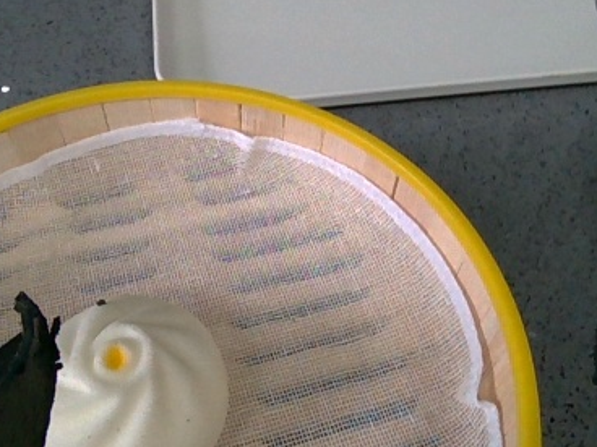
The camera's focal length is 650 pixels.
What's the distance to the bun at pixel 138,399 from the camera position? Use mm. around 163 millimetres
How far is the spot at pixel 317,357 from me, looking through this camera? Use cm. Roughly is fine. around 21 centimetres
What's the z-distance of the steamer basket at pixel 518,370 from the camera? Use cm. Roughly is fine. around 17 centimetres
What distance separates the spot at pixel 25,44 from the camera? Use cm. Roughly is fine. around 35 centimetres
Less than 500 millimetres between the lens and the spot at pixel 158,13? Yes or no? yes
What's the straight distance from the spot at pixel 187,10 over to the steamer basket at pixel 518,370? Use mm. around 290 millimetres
